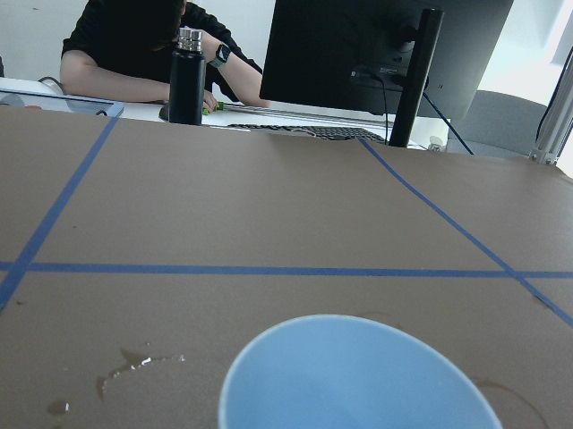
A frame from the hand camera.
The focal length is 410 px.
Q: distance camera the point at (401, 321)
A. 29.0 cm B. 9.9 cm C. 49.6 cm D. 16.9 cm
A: A
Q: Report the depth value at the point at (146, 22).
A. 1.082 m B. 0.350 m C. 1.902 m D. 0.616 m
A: A
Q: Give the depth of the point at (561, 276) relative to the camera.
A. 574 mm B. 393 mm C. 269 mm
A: B
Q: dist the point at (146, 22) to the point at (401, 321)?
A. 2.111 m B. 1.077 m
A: B
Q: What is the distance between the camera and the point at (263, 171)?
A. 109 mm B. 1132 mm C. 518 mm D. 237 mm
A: C
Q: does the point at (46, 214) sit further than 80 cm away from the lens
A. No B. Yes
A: A
